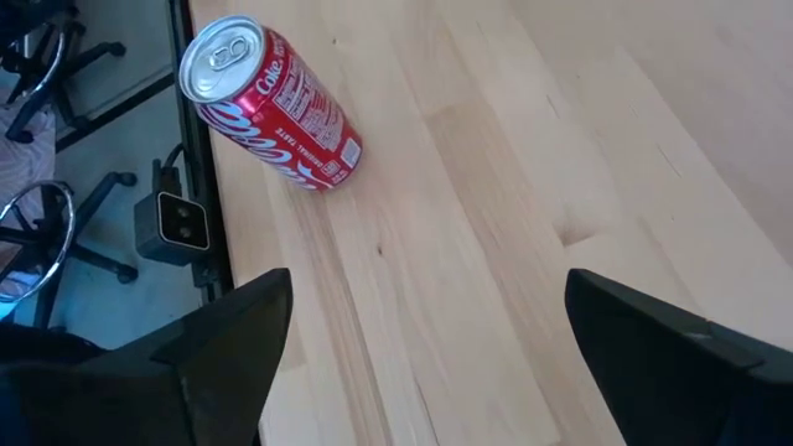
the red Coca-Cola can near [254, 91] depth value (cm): 20.9
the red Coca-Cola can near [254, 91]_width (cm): 5.9
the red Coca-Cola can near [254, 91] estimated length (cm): 12.5
